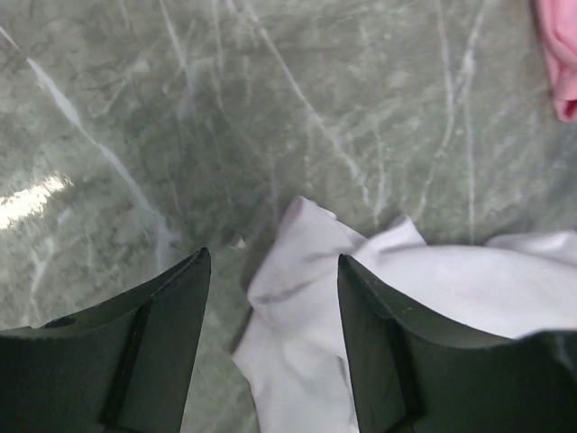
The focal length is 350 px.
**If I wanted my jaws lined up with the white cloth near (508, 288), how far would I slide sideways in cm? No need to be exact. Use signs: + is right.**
17

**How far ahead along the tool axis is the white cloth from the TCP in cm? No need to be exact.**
5

